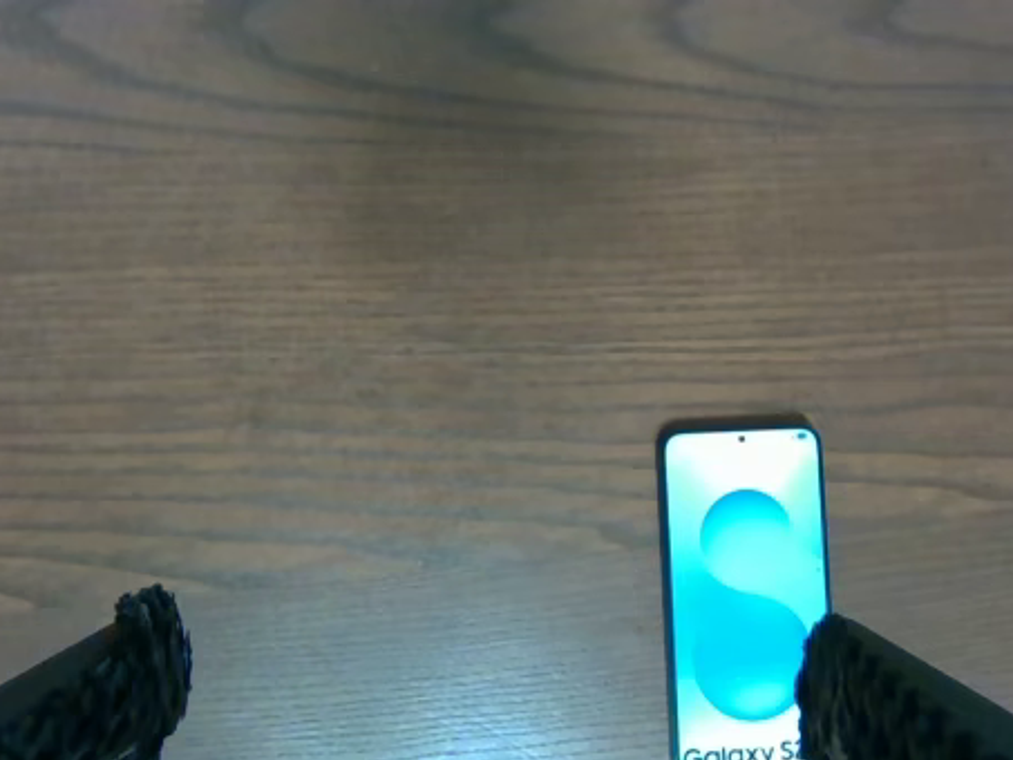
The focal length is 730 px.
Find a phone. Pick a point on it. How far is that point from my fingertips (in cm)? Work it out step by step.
Where the fingertips would meet: at (487, 660), depth ~ 9.5 cm
Phone: at (741, 466), depth ~ 32.5 cm
Forward = object depth - fingertip depth = 32.5 - 9.5 = 23.0 cm
Right of the fingertips ~ 11.1 cm
Down from the fingertips ~ -0.6 cm
Distance = sqrt(forward**2 + right**2 + down**2) = sqrt(23.0**2 + 11.1**2 + (-0.6)**2) = 25.5 cm
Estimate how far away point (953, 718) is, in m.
0.068
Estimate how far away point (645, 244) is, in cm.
33.7
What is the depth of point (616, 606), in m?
0.324
